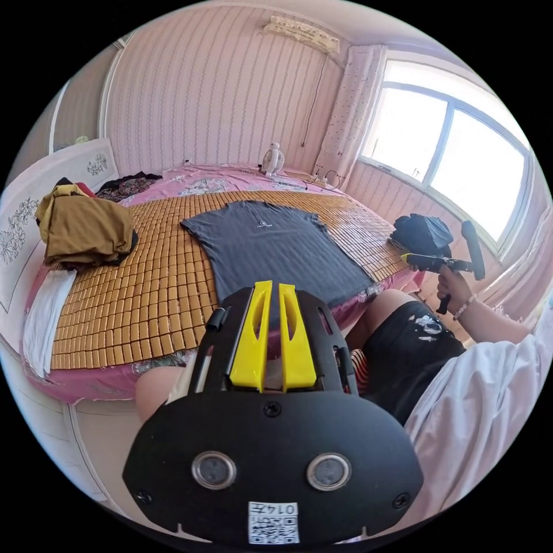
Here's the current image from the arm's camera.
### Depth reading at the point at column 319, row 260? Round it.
0.51 m

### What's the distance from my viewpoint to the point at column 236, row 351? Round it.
0.07 m

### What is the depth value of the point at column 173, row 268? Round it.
0.38 m

